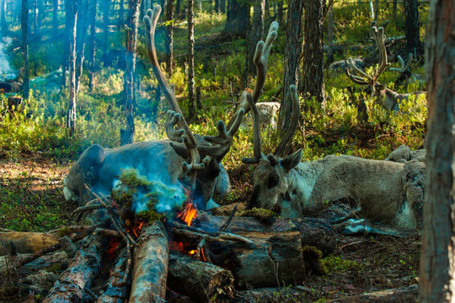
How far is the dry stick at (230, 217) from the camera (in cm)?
422.7
